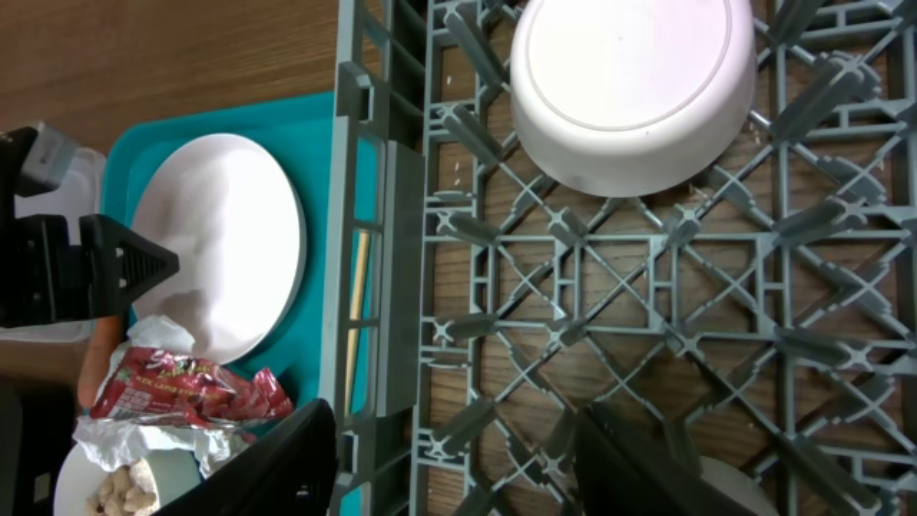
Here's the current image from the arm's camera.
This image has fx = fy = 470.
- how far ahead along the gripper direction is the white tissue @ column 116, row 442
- 15.9 centimeters
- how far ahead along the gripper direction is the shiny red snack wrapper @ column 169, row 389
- 19.4 centimeters
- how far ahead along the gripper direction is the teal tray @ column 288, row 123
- 31.3 centimeters
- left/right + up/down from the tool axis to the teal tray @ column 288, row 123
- left: 13.6 centimeters, up: 1.3 centimeters
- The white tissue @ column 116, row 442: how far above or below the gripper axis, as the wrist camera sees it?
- down: 17.5 centimeters
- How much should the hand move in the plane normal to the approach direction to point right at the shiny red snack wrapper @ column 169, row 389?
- left: 21.0 centimeters, down: 15.8 centimeters
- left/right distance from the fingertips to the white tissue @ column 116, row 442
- left: 23.1 centimeters
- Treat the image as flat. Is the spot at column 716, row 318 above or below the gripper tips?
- above
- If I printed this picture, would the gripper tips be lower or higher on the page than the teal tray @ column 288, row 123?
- lower
